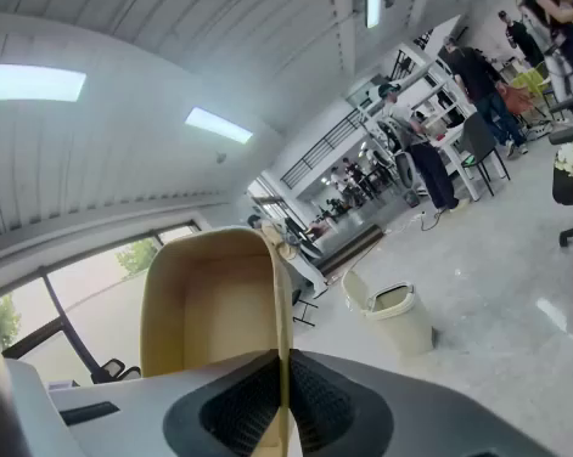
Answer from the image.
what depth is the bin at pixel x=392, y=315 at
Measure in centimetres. ~71.8 cm
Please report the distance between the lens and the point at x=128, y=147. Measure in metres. ~1.526 m
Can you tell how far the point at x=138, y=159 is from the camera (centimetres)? ~173.8 cm
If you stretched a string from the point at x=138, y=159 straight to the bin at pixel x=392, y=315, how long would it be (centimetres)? ~267.9 cm
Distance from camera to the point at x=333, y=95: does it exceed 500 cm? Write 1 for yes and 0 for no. 0
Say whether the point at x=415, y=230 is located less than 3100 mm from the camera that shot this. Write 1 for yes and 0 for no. 1
